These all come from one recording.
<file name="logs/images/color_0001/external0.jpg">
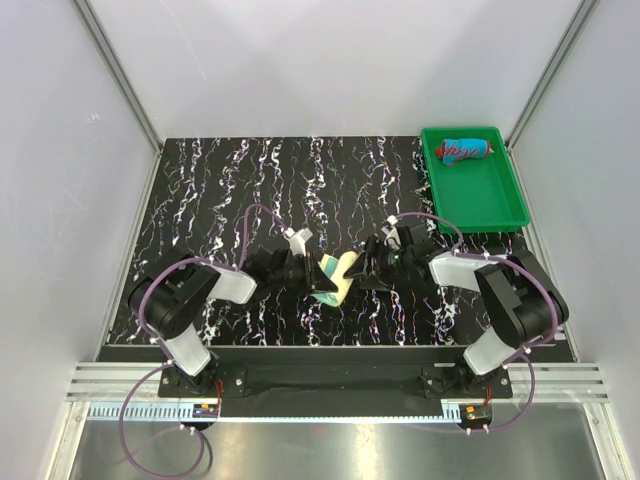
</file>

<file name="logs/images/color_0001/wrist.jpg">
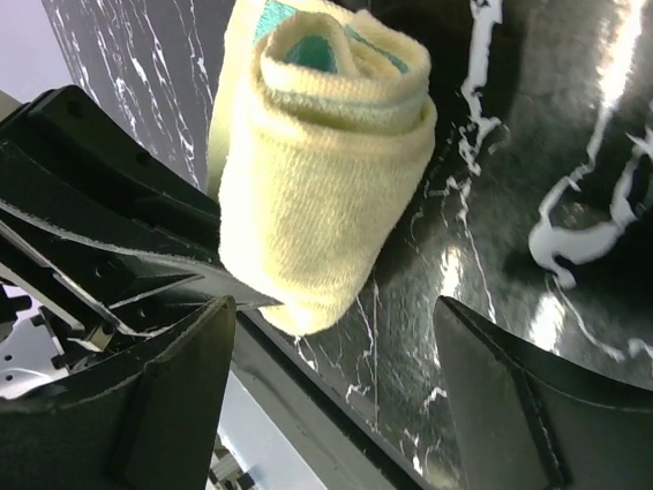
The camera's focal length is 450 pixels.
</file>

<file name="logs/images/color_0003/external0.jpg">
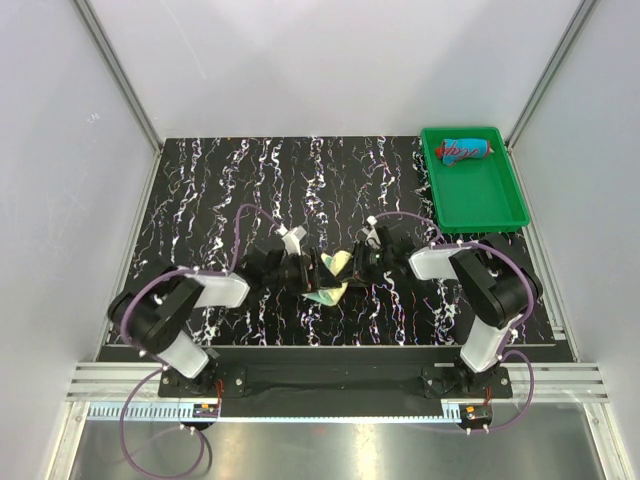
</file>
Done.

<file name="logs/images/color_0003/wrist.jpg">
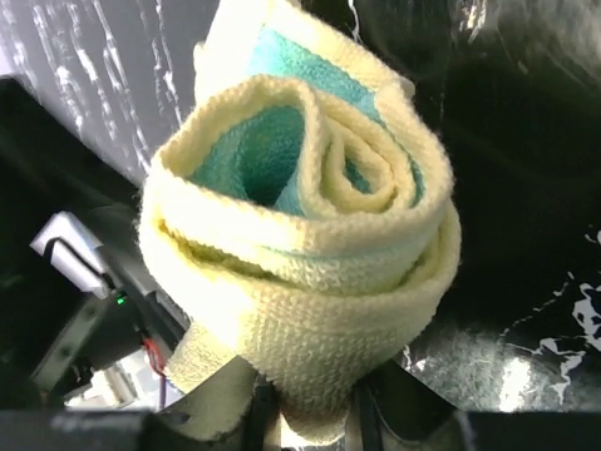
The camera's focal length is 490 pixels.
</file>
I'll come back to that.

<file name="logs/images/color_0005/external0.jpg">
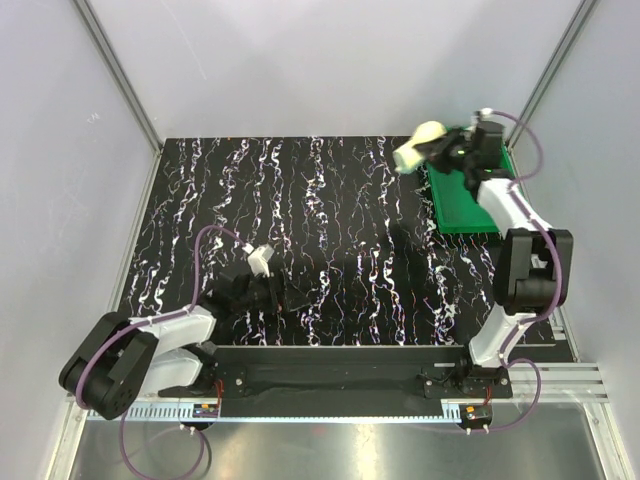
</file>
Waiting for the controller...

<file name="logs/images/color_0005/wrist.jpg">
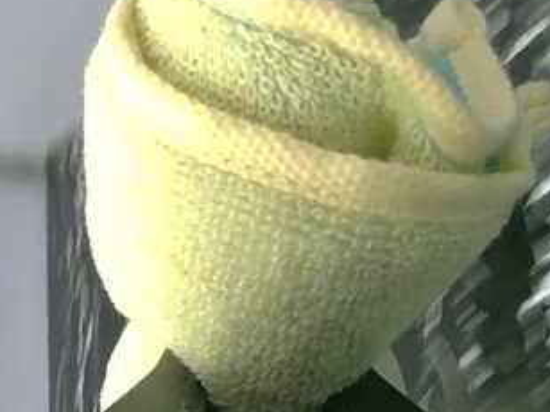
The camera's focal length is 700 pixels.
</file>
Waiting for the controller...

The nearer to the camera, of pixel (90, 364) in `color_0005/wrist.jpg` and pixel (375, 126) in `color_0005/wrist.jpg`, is pixel (375, 126) in `color_0005/wrist.jpg`.
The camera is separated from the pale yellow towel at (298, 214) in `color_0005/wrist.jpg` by 8.1 centimeters.
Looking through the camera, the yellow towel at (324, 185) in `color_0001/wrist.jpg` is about 12.0 centimeters away.
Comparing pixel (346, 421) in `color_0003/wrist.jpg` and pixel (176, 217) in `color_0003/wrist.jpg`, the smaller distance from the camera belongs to pixel (176, 217) in `color_0003/wrist.jpg`.
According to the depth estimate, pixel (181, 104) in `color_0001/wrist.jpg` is 31.5 centimeters from the camera.
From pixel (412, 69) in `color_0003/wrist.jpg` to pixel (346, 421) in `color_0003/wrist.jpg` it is 8.0 centimeters.
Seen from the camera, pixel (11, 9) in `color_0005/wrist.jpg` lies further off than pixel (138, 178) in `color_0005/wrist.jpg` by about 46.7 centimeters.
